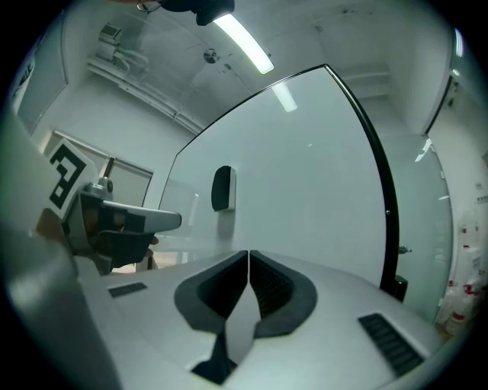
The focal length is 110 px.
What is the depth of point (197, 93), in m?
1.77
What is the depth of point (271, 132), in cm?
26.3
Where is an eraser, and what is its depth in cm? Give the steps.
Position in the image: (223, 188)
Edges: (223, 210), (224, 165)
Size in pixels = √((224 − 223)² + (210 − 165)²) = 45 px
Physical size ≈ 10.8 cm
Distance = focal length × physical size / size in pixels = 110 × 10.8 / 45 = 26.4 cm
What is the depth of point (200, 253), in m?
0.30
